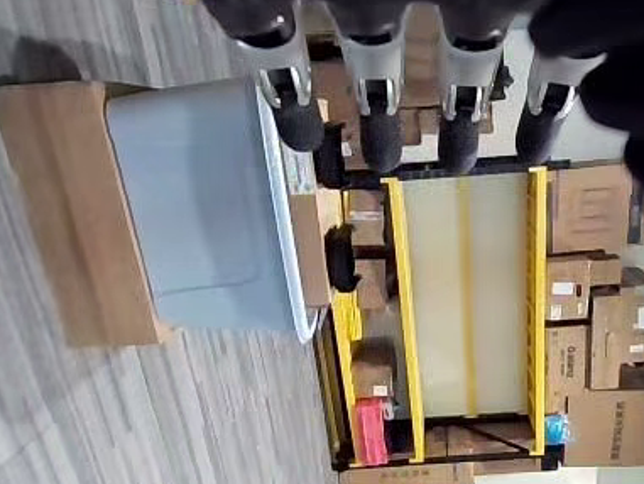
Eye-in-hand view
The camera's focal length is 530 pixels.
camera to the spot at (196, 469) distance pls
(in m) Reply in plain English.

It's 1.46 meters away.

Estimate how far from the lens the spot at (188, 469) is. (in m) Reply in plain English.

1.41 meters, roughly.

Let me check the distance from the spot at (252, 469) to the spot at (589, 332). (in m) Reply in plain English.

Roughly 1.72 meters in a straight line.

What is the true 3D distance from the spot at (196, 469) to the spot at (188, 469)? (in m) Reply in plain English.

That's roughly 0.06 meters.

